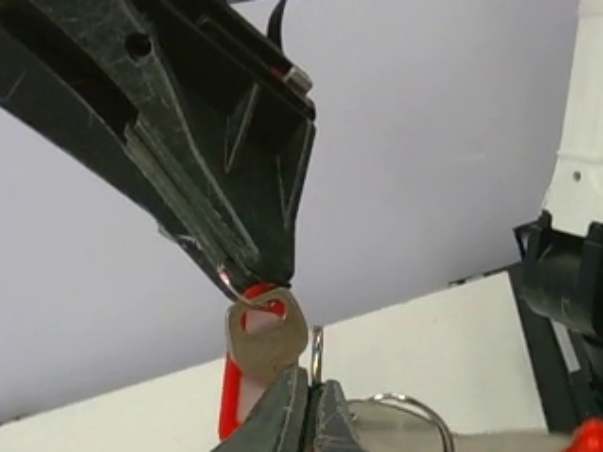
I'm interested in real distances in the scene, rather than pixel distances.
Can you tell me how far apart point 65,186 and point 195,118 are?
0.666 meters

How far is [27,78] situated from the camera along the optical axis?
234 millimetres

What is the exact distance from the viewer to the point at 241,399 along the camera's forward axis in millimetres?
192

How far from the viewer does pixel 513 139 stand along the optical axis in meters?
0.779

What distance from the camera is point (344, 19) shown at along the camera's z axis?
746mm

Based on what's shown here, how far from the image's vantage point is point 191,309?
2.958ft

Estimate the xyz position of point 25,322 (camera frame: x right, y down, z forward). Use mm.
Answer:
(-344, 122, 933)

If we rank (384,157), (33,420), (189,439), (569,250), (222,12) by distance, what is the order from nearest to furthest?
(222,12) < (569,250) < (189,439) < (384,157) < (33,420)

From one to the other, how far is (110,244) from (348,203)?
282 millimetres

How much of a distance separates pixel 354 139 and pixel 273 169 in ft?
1.848

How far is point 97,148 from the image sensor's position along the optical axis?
0.760ft

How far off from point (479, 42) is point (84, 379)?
2.075 feet

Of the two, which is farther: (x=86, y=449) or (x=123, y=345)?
(x=123, y=345)

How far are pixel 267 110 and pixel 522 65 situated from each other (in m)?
0.560

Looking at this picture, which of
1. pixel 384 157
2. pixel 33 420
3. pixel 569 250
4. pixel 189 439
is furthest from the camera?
pixel 33 420

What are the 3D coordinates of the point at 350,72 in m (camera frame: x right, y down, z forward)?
(0.050, -0.152, 0.767)

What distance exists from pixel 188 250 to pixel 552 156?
0.646 m

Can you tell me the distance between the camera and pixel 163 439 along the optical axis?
0.752 meters

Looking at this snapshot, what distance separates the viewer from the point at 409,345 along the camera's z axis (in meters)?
0.723

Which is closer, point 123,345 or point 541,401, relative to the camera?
point 541,401

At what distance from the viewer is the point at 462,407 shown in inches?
23.97

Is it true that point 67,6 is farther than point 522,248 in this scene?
No

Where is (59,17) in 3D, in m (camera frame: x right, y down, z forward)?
(-0.071, -0.060, 0.228)
